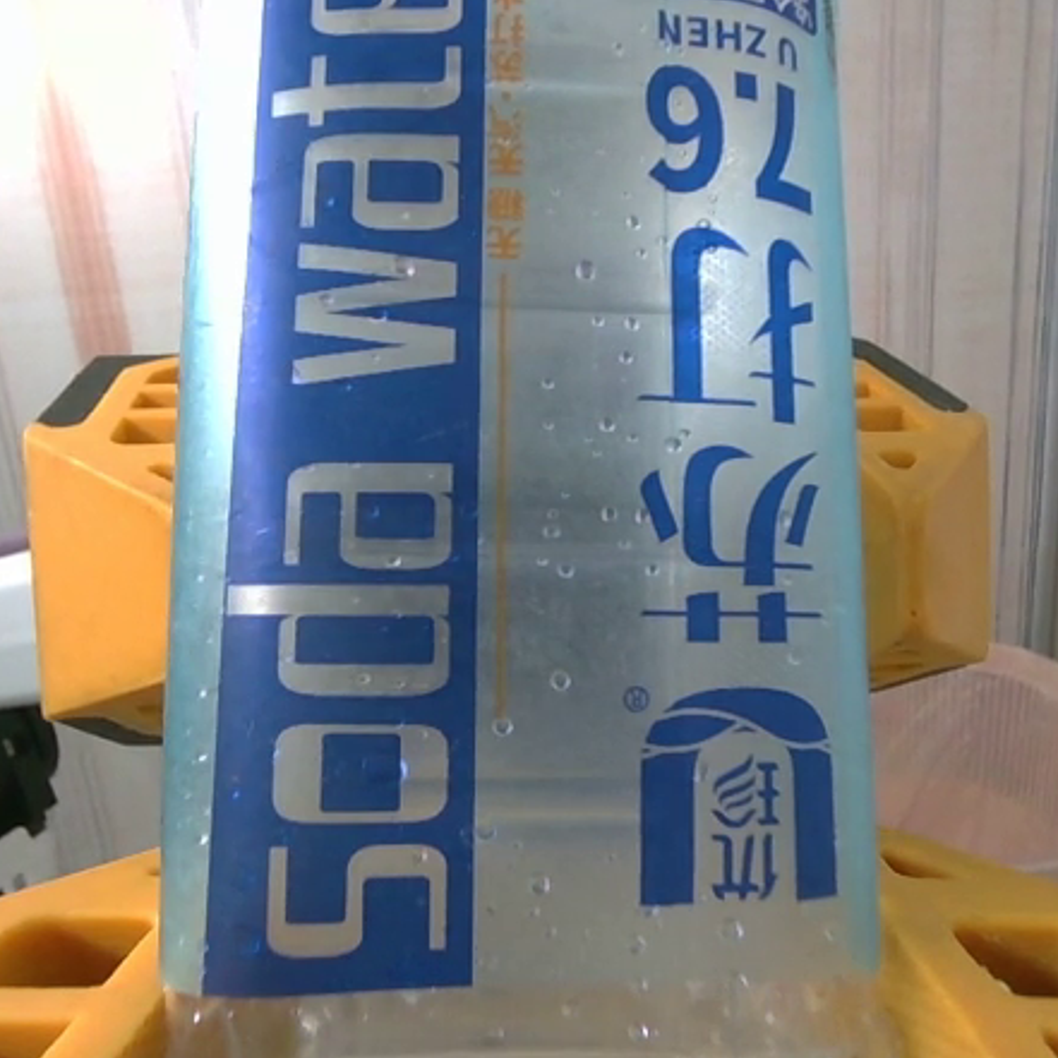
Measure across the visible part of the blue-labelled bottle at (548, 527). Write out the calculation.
Actual size ≈ 4.6 cm
Endpoints: (178, 527), (857, 527)
Apparent size = 857 − 178 = 679 px
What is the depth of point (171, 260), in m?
0.676
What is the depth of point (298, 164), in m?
0.061
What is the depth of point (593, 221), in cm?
6.3
